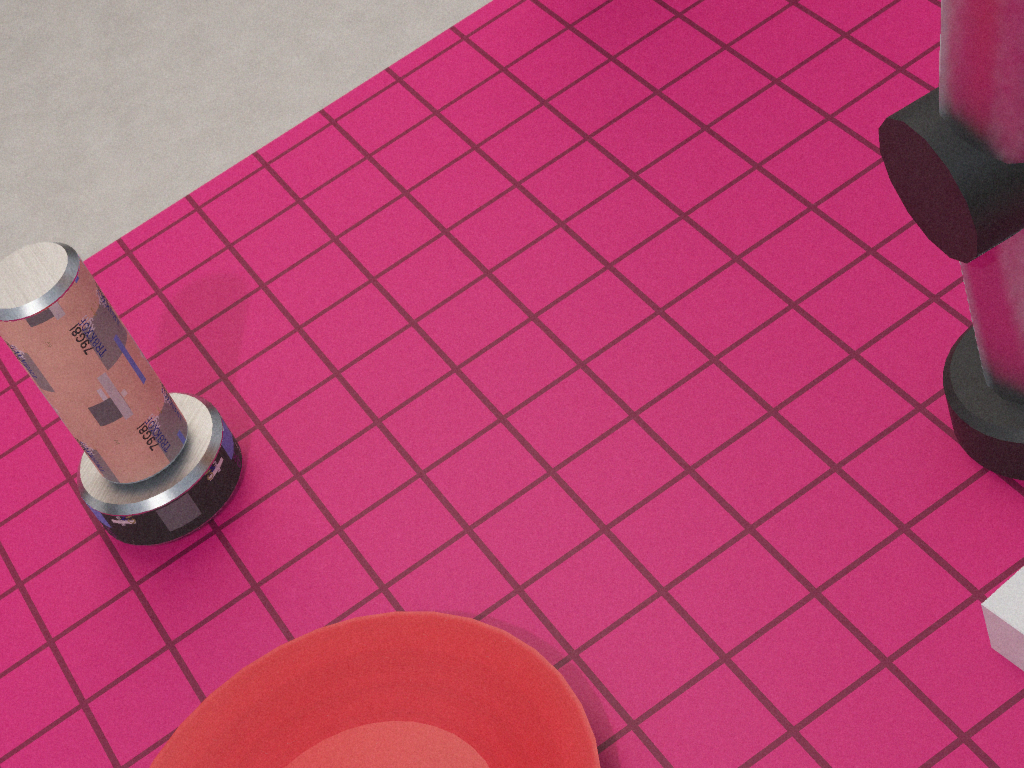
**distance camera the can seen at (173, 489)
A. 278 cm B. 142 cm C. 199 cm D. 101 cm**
D.

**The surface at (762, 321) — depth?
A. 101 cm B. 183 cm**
A.

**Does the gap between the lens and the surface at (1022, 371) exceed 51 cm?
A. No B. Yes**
B.

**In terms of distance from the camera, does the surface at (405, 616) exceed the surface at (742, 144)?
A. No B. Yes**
A.

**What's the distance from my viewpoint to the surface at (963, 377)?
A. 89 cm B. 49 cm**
A.

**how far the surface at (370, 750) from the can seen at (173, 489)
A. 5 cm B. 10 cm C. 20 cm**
C.

